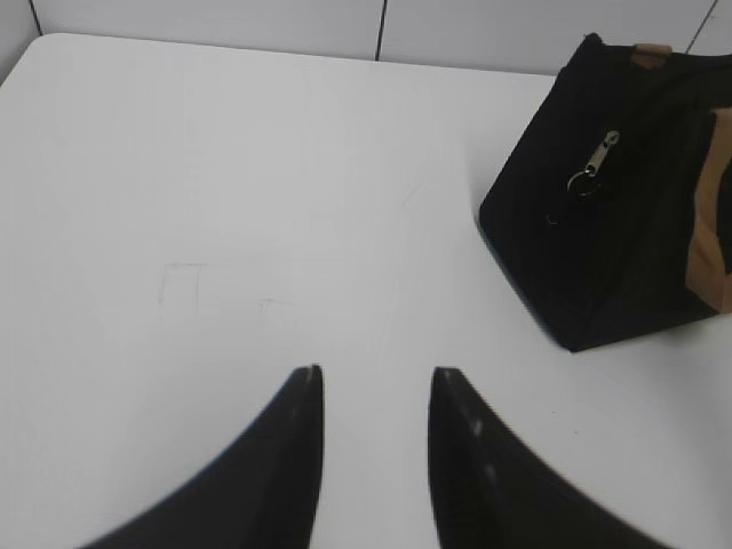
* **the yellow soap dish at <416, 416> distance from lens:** Not in this picture
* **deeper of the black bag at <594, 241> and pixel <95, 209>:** Pixel <95, 209>
